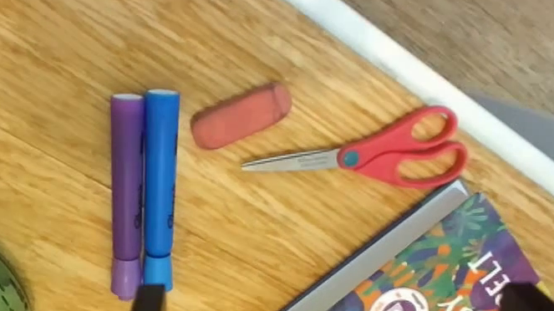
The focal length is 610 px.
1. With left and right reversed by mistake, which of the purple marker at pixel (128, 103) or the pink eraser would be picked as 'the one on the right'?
the purple marker
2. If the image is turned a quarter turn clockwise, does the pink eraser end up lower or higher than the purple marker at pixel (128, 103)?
lower
